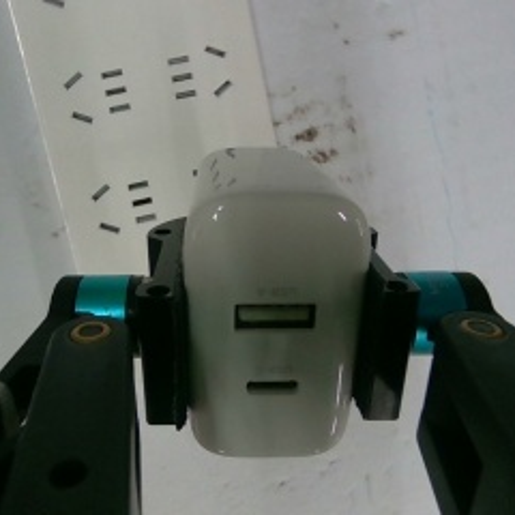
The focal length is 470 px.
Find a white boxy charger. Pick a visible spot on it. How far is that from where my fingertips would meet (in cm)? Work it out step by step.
Where the fingertips would meet: at (248, 284), depth ≈ 11.2 cm
White boxy charger: at (277, 234), depth ≈ 8.1 cm
Forward = object depth - fingertip depth = 8.1 - 11.2 = -3.1 cm
Right of the fingertips ≈ 0.3 cm
Down from the fingertips ≈ -1.0 cm
Total distance = sqrt(forward^2 + right^2 + down^2) = sqrt((-3.1)^2 + 0.3^2 + (-1.0)^2) = 3.3 cm
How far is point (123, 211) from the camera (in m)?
0.18
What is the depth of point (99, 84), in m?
0.17
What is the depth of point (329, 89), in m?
0.21
